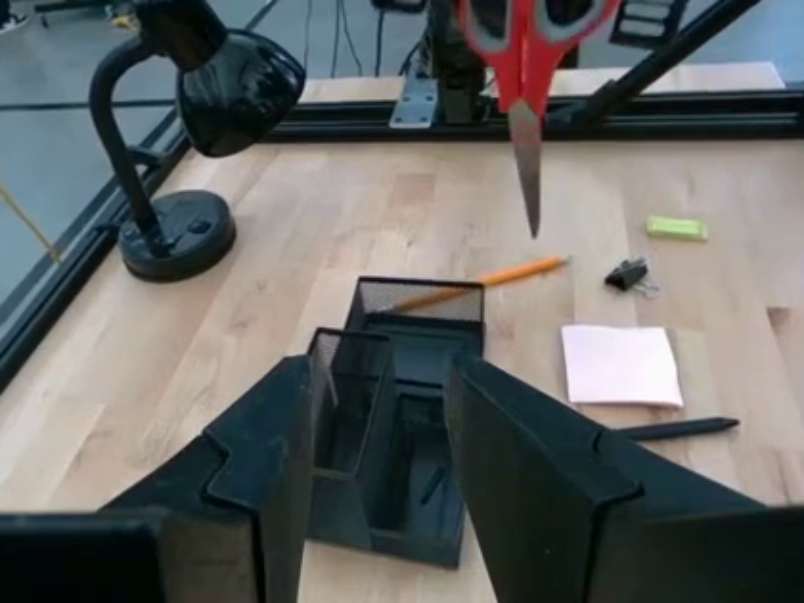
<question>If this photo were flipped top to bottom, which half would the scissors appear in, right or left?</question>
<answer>right</answer>
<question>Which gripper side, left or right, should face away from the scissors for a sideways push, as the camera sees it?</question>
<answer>left</answer>
